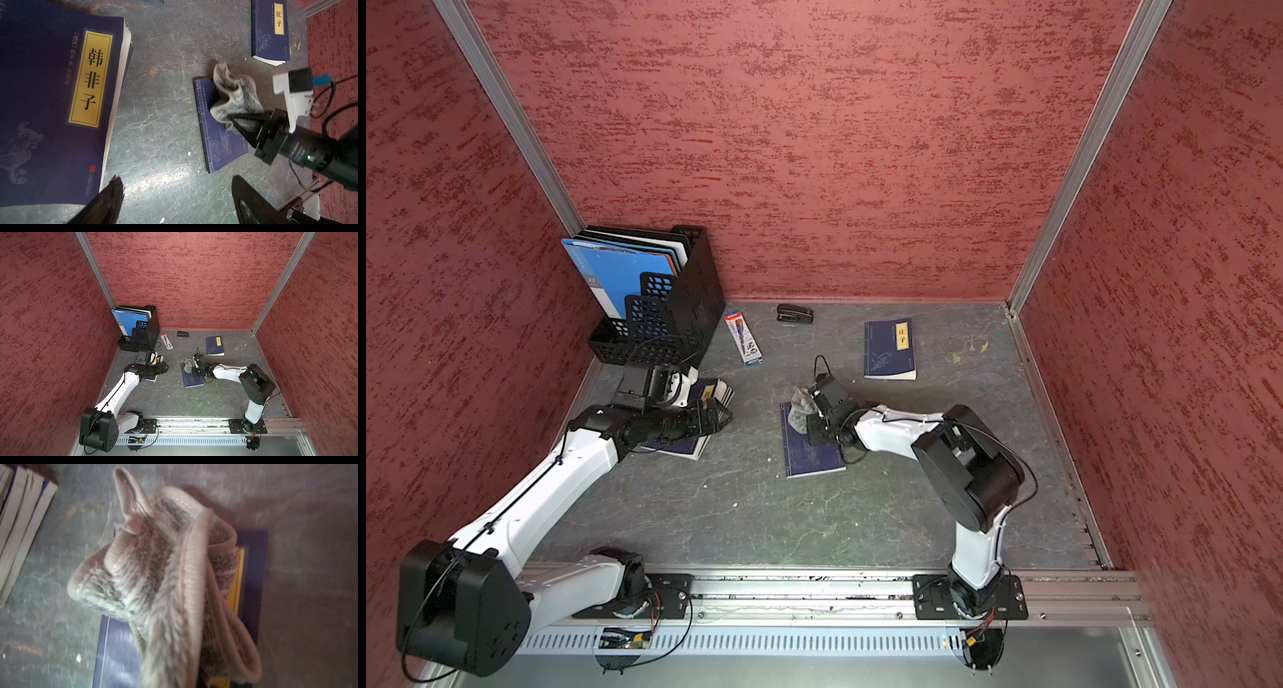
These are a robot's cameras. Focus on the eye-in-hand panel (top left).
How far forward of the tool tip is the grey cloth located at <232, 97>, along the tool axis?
0.168 metres
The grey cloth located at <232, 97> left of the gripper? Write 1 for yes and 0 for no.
0
